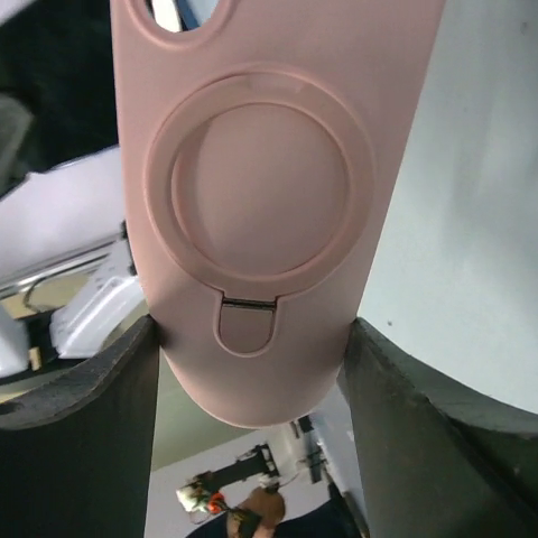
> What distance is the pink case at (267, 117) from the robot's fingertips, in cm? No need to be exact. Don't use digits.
eight centimetres
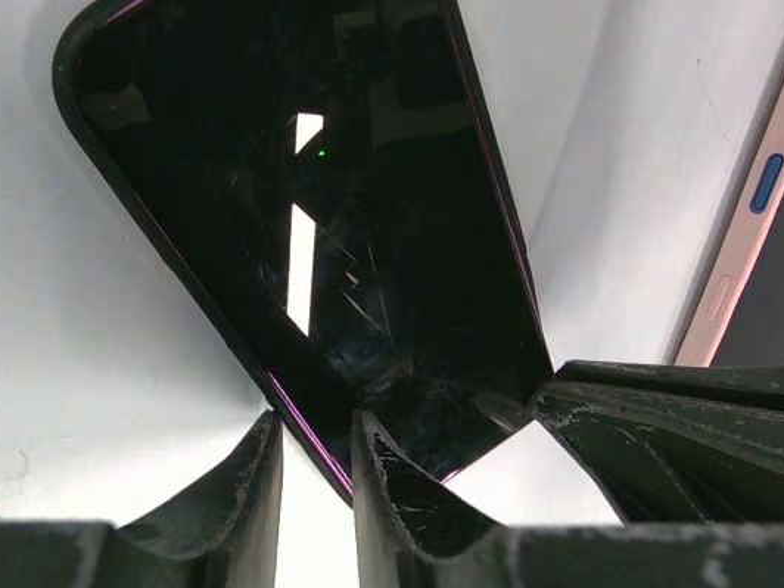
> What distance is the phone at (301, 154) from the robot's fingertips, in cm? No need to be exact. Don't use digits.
seven centimetres
